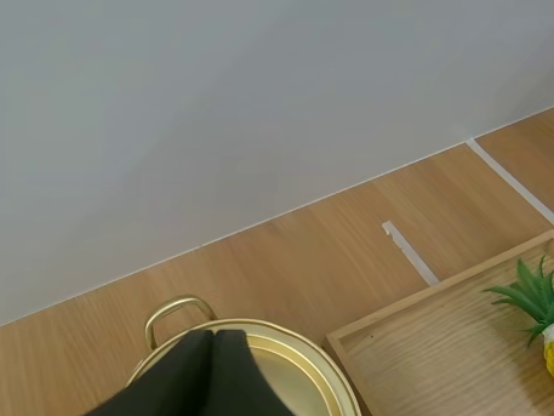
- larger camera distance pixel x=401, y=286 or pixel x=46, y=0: Pixel x=401, y=286.
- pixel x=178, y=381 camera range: 8.7 centimetres.
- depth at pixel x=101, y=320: 43.1 centimetres.
